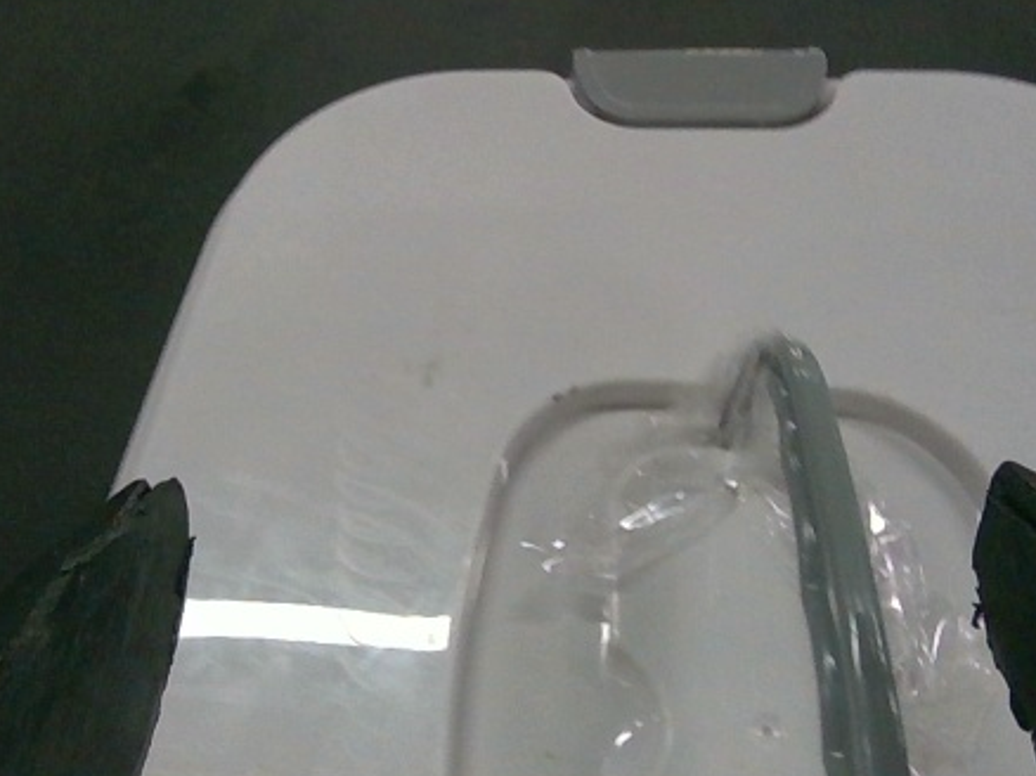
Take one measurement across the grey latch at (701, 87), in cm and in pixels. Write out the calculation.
Actual size ≈ 6.5 cm
Edges: (573, 89), (829, 87)
Apparent size = √((829 - 573)² + (89 - 87)²) = 256 px
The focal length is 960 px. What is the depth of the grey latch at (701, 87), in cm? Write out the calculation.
Distance = focal length · actual size / apparent size = 960 · 6.5 / 256 = 24.4 cm
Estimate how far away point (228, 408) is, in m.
0.181
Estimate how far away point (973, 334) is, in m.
0.188
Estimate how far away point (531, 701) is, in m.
0.158
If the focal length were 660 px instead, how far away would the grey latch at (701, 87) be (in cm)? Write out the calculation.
Distance = focal length · actual size / apparent size = 660 · 6.5 / 256 = 16.8 cm
